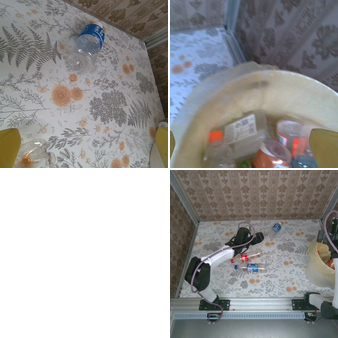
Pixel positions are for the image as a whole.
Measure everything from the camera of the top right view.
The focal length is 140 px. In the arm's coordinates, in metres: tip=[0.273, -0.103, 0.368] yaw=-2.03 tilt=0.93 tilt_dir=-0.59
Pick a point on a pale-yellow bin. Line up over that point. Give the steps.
Pale-yellow bin: at (277, 87)
Going straight down, the gripper lands at: (223, 148)
Gap right in the picture ~ 0.082 m
Gap up in the picture ~ 0.090 m
Picture right, in the arm's axes = (cos(yaw), sin(yaw)) = (cos(-2.03), sin(-2.03)) = (-0.443, -0.896)
Picture up, in the arm's axes = (-sin(yaw), cos(yaw)) = (0.896, -0.443)
Move = gap right * picture right + gap up * picture up = 0.082 * (-0.443, -0.896) + 0.090 * (0.896, -0.443) = (0.044, -0.113) m
Target = tip + move = (0.273, -0.103) + (0.044, -0.113) = (0.317, -0.216) m
Distance to move = sqrt(0.044**2 + (-0.113)**2) = 0.121 m
Lined up before the move (within 0.02 m)? 0.121 >= 0.02, so no
